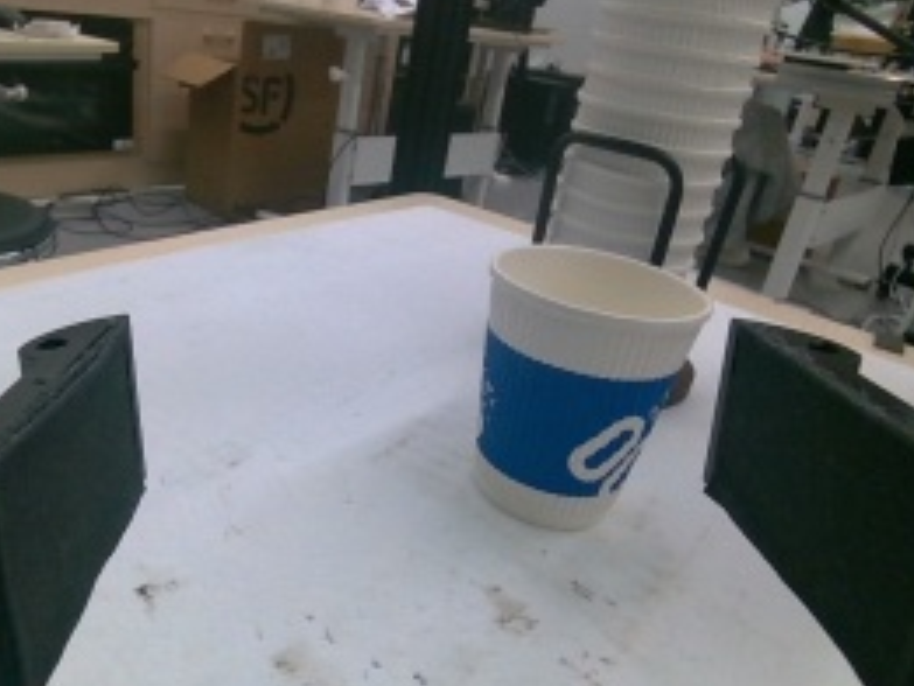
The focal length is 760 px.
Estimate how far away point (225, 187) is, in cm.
265.0
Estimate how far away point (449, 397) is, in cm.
37.8
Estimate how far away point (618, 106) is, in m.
0.36
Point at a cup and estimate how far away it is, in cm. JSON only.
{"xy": [597, 313], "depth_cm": 24.3}
